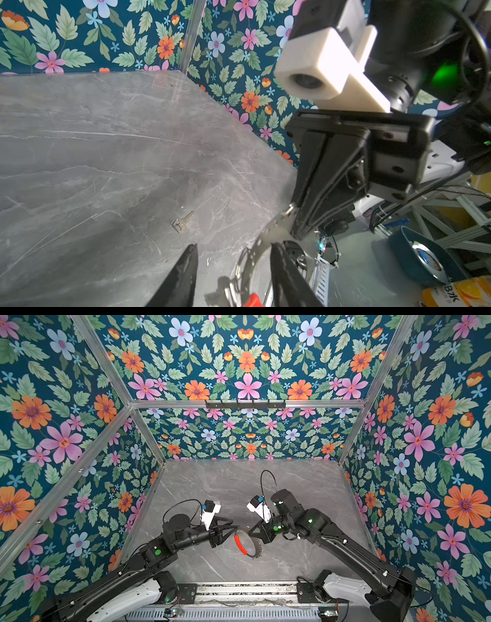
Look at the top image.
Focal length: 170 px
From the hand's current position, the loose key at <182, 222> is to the left.
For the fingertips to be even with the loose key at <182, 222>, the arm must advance 7.6 inches.
